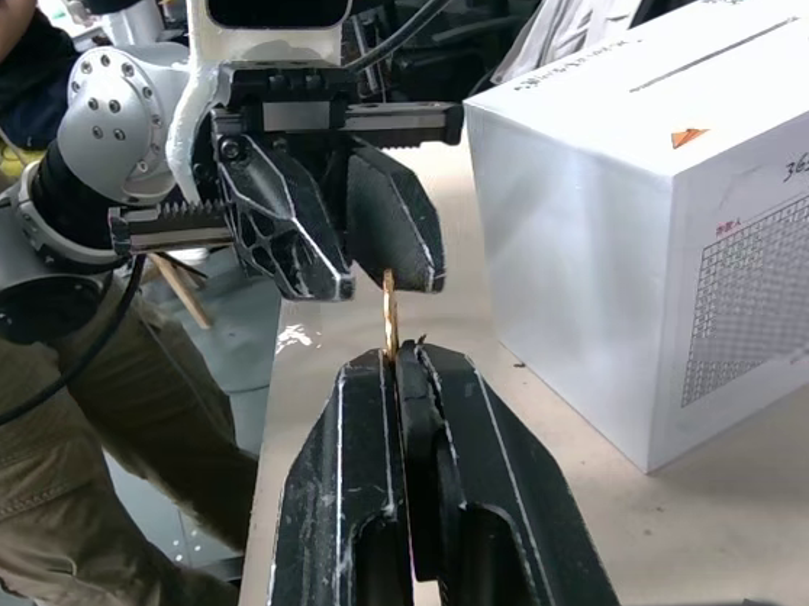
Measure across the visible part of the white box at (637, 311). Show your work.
Real span ≈ 22.0 cm
Endpoints: (637, 29), (637, 466)
Span in pixels = 466 − 29 = 437 px
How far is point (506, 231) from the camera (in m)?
0.294
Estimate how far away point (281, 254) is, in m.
0.144
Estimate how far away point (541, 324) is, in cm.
29.3
